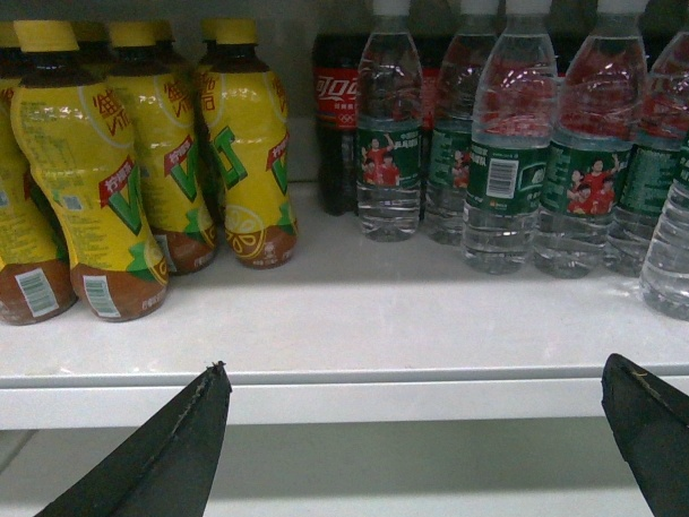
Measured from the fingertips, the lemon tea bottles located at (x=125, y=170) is 0.282 meters away.
